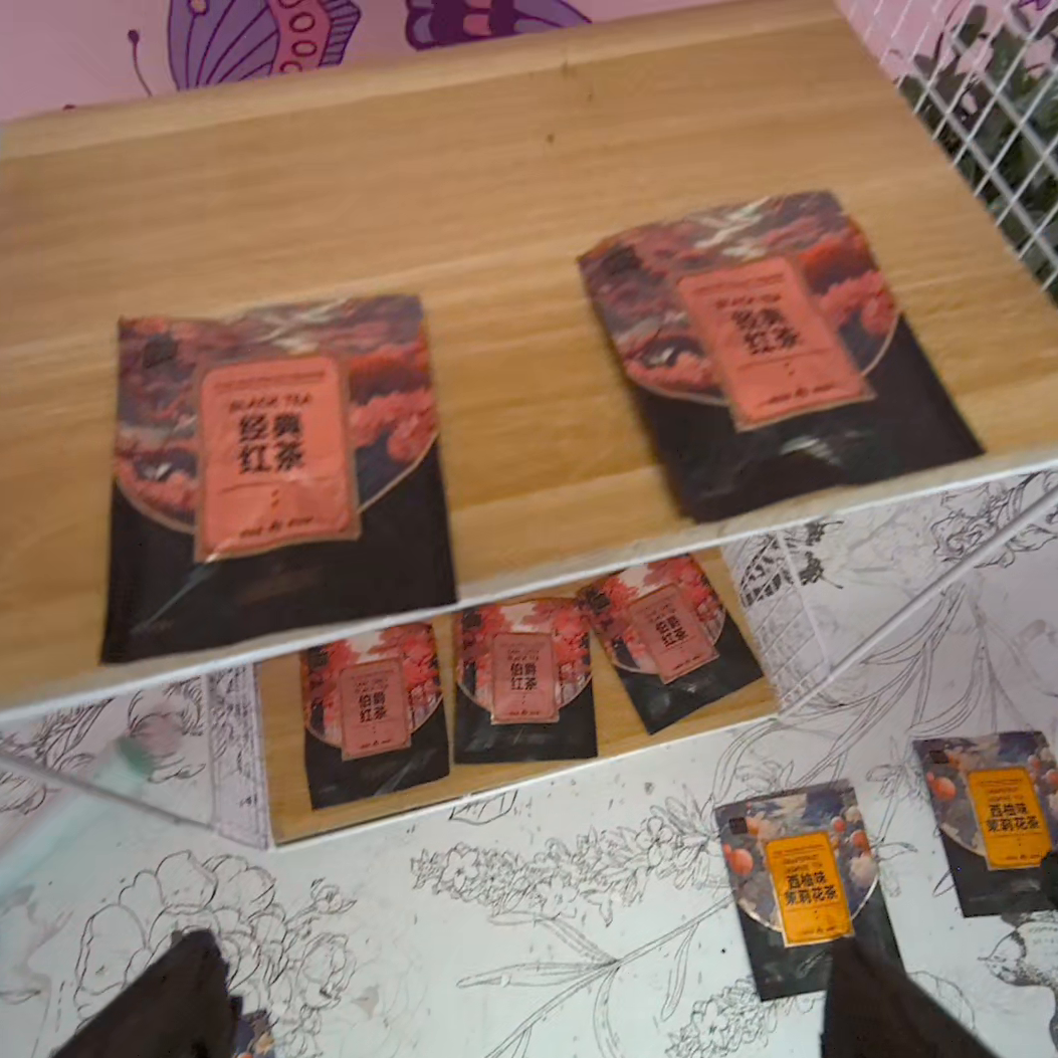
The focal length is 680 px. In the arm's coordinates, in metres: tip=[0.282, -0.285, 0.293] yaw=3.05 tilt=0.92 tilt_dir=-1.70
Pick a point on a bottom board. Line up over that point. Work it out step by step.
Bottom board: pixel (751, 705)
Where the gripper would land: (498, 947)
Error right in the image ≈ 0.143 m
Error up in the image ≈ 0.118 m
Image right, in the arm's axes = (cos(yaw), sin(yaw)) = (cos(3.05), sin(3.05)) = (-0.996, 0.091)
Image up, in the arm's axes = (-sin(yaw), cos(yaw)) = (-0.091, -0.996)
Move = error right · image right + error up · image up = 0.143 · (-0.996, 0.091) + 0.118 · (-0.091, -0.996) = (-0.153, -0.105) m
Target = tip + move = (0.282, -0.285) + (-0.153, -0.105) = (0.129, -0.390) m
Length of the move = √((-0.153)² + (-0.105)²) = 0.186 m
Lined up before moving (within 0.02 m)? 0.186 ≥ 0.02, so no
